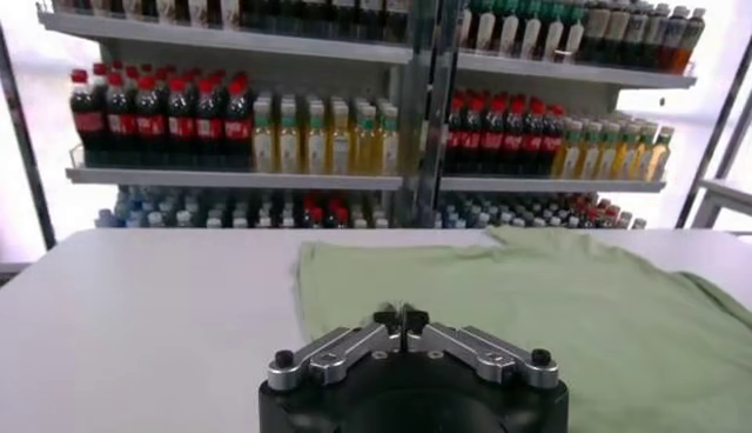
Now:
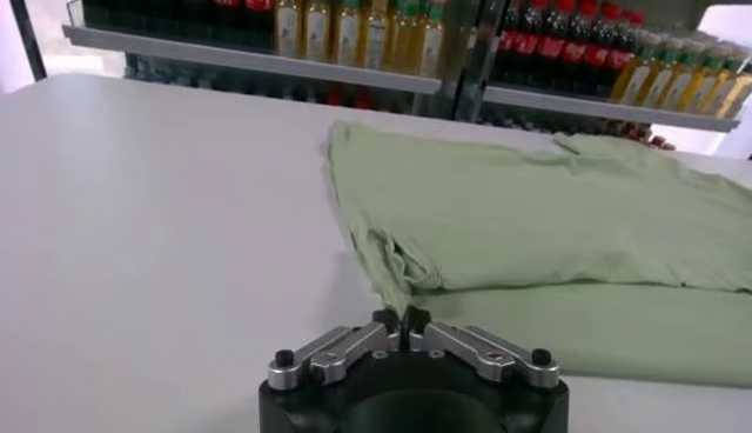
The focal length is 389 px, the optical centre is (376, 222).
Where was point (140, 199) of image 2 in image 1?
[154, 343]
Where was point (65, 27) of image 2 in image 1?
[67, 170]
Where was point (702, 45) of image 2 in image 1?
[617, 126]
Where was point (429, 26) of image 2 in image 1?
[386, 135]
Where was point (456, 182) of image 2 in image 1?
[407, 291]
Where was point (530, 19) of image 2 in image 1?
[471, 120]
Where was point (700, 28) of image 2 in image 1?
[617, 108]
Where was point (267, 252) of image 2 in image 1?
[257, 377]
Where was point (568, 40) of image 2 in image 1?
[505, 133]
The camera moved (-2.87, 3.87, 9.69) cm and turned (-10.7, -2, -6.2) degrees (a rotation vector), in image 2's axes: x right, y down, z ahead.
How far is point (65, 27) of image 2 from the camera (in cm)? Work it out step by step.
Match in image 1: (67, 170)
Lens distortion: small
Corrected for the turn = (67, 170) rotated by (10.7, 2, 6.2) degrees = (85, 62)
Disparity in y = 62 - 27 = 35 px
Pixels from centre = 62 - 222 = -160 px
Depth = (focal length * move down - pixels from centre * move ahead) / disparity = (389 * 3.87 - (-160) * 9.69) / 35 = (1505.43 - (-1550.4)) / 35 = 3055.83 / 35 = 87.3 cm
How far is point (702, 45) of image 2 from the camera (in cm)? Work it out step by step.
Match in image 1: (617, 126)
Lens distortion: small
Corrected for the turn = (617, 126) rotated by (10.7, 2, 6.2) degrees = (666, 72)
Disparity in x = 666 - 702 = -36 px
Pixels from centre = 666 - 376 = 290 px
Depth = (focal length * move right - pixels from centre * move ahead) / disparity = (389 * (-2.87) - 290 * 9.69) / (-36) = (-1116.43 - 2810.1) / (-36) = -3926.53 / (-36) = 109.1 cm
